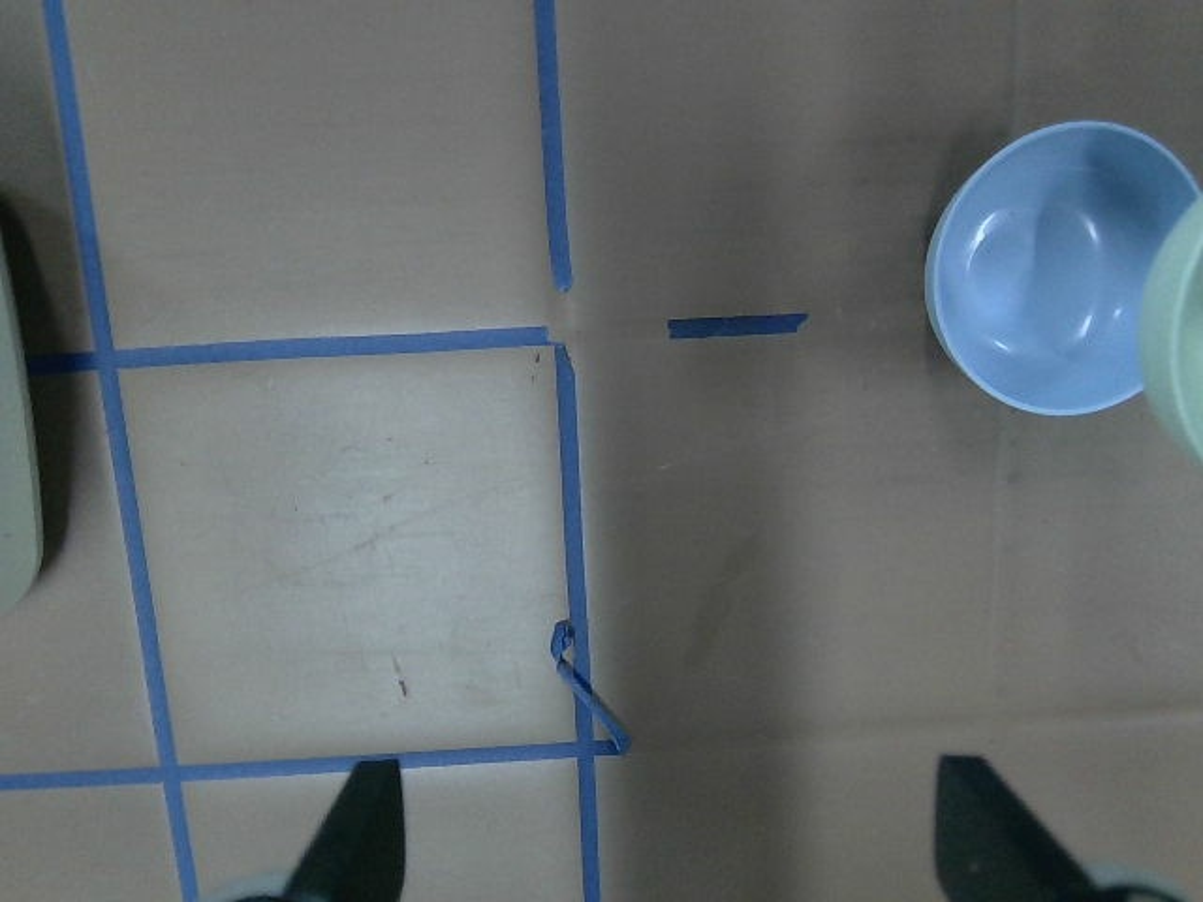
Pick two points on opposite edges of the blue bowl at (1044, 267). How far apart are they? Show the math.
Physical size ≈ 13.5 cm
Edge pixels: (1008, 405), (1096, 120)
Apparent size = √((1096 - 1008)² + (405 - 120)²) = 298 px
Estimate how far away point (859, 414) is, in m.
0.474
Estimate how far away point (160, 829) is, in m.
0.507
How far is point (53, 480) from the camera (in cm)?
46.6
